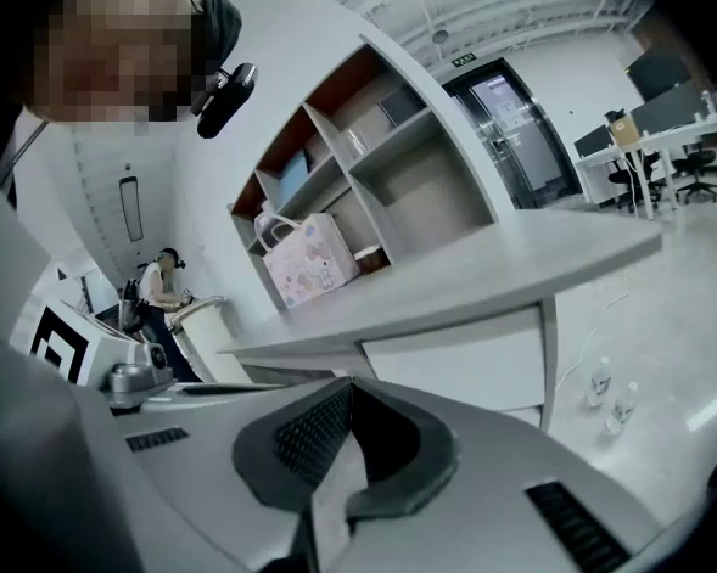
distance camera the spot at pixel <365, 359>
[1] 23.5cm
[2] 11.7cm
1
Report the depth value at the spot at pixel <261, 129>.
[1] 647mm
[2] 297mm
1
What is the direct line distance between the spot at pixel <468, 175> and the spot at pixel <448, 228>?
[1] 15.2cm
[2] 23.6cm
1
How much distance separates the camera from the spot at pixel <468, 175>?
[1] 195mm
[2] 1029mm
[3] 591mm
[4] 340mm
4
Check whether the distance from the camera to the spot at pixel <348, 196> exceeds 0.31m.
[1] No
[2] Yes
2
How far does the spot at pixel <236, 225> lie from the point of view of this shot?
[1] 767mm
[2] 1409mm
1
